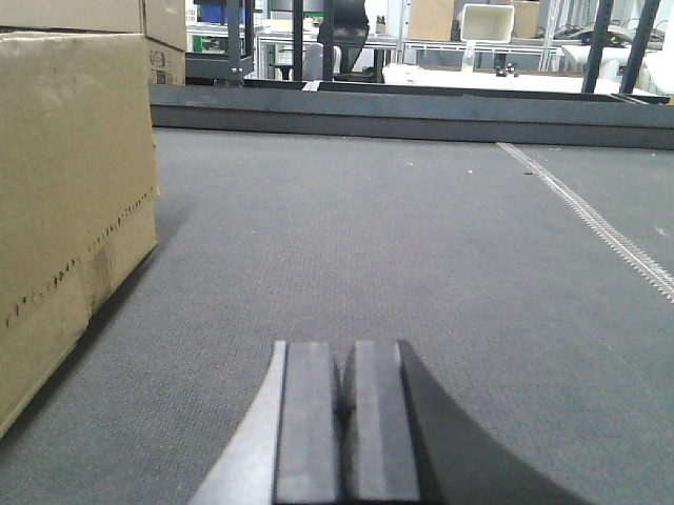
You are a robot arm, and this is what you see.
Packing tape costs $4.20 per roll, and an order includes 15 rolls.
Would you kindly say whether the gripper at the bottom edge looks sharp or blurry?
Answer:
It looks blurry.
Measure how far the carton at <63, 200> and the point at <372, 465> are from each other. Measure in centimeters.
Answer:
about 30.8 centimeters
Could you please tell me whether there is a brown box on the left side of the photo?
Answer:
Yes, there is.
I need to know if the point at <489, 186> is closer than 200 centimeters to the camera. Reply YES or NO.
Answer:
YES
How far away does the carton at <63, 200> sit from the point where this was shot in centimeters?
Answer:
about 32.6 centimeters
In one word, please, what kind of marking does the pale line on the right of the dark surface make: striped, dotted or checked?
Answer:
Striped
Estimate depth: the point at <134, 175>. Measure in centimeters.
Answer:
about 43.7 centimeters
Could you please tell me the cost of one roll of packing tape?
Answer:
One roll of packing tape costs $4.20.
